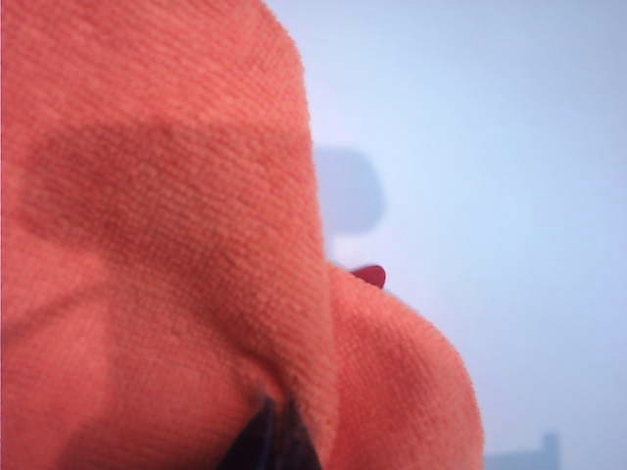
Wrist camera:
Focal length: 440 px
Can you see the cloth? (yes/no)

yes

